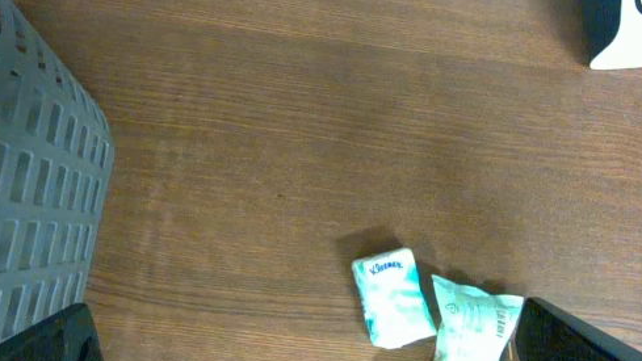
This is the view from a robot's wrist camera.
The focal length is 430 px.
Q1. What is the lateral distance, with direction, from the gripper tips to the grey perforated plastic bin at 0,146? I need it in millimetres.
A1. Just about 157 millimetres left.

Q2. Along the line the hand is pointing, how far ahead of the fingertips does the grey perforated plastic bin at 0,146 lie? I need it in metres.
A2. Around 0.127 metres forward.

